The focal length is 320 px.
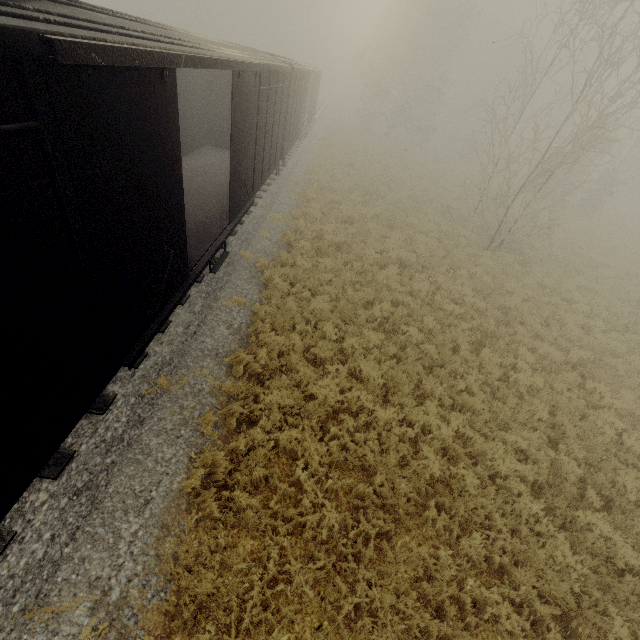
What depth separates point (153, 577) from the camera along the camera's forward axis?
4000 millimetres

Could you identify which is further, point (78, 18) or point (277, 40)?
point (277, 40)

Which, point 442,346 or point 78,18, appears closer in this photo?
point 78,18

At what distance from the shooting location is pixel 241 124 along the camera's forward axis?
7848mm

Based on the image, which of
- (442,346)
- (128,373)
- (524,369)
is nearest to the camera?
(128,373)

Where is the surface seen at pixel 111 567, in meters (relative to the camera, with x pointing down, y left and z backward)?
(3.00, 2.52, -3.88)

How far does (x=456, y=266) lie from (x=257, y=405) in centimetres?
1062

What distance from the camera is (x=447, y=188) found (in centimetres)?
2477

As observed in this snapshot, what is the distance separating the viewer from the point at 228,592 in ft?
14.1

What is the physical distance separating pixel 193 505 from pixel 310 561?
193cm

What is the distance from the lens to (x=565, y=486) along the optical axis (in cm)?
613

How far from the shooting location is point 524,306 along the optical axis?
11164 millimetres

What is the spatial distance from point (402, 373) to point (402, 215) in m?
11.9

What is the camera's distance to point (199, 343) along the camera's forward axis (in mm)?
6984

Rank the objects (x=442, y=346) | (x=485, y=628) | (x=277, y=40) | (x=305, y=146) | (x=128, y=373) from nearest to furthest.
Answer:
1. (x=485, y=628)
2. (x=128, y=373)
3. (x=442, y=346)
4. (x=305, y=146)
5. (x=277, y=40)

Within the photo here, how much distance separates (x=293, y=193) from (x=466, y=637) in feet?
52.5

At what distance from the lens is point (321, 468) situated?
5637mm

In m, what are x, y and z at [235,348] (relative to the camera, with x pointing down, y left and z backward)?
(0.64, 1.90, -7.18)

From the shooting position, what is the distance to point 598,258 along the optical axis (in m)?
17.7

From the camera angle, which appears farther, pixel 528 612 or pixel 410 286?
pixel 410 286

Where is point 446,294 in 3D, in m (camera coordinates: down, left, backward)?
(-0.91, -4.52, -11.43)

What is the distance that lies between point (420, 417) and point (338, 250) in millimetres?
7855
